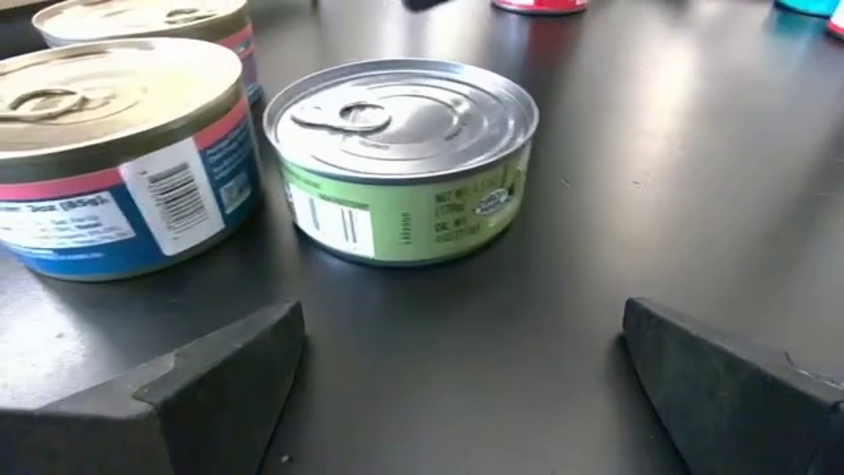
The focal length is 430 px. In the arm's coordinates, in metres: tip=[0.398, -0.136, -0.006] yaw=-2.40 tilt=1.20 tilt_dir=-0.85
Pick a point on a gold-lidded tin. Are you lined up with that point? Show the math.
Gold-lidded tin: at (129, 172)
Spot straight below the gripper: (463, 324)
Error right in the picture ≈ -0.085 m
Error up in the picture ≈ 0.021 m
Picture right, in the arm's axes = (cos(yaw), sin(yaw)) = (cos(-2.40), sin(-2.40)) = (-0.737, -0.675)
Picture up, in the arm's axes = (-sin(yaw), cos(yaw)) = (0.675, -0.737)
Move = error right × picture right + error up × picture up = -0.085 × (-0.737, -0.675) + 0.021 × (0.675, -0.737) = (0.077, 0.042) m
New position = tip + move = (0.398, -0.136) + (0.077, 0.042) = (0.475, -0.094) m
Distance to move = √(0.077² + 0.042²) = 0.088 m
Lined up (within 0.02 m)? 0.088 ≥ 0.02, so no
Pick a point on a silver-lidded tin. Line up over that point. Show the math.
Silver-lidded tin: at (400, 133)
Spot straight below the gripper: (463, 324)
Error right in the picture ≈ -0.019 m
Error up in the picture ≈ 0.040 m
Picture right, in the arm's axes = (cos(yaw), sin(yaw)) = (cos(-2.40), sin(-2.40)) = (-0.737, -0.675)
Picture up, in the arm's axes = (-sin(yaw), cos(yaw)) = (0.675, -0.737)
Move = error right × picture right + error up × picture up = -0.019 × (-0.737, -0.675) + 0.040 × (0.675, -0.737) = (0.041, -0.017) m
New position = tip + move = (0.398, -0.136) + (0.041, -0.017) = (0.439, -0.153) m
Distance to move = √(0.041² + (-0.017)²) = 0.044 m
Lined up already (within 0.02 m)? 0.044 ≥ 0.02, so no
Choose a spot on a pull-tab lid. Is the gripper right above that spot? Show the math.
Pull-tab lid: at (81, 20)
Spot straight below the gripper: (463, 324)
Error right in the picture ≈ -0.155 m
Error up in the picture ≈ 0.123 m
Picture right, in the arm's axes = (cos(yaw), sin(yaw)) = (cos(-2.40), sin(-2.40)) = (-0.737, -0.675)
Picture up, in the arm's axes = (-sin(yaw), cos(yaw)) = (0.675, -0.737)
Move = error right × picture right + error up × picture up = -0.155 × (-0.737, -0.675) + 0.123 × (0.675, -0.737) = (0.197, 0.014) m
New position = tip + move = (0.398, -0.136) + (0.197, 0.014) = (0.595, -0.122) m
Distance to move = √(0.197² + 0.014²) = 0.197 m
Lined up (within 0.02 m)? 0.197 ≥ 0.02, so no
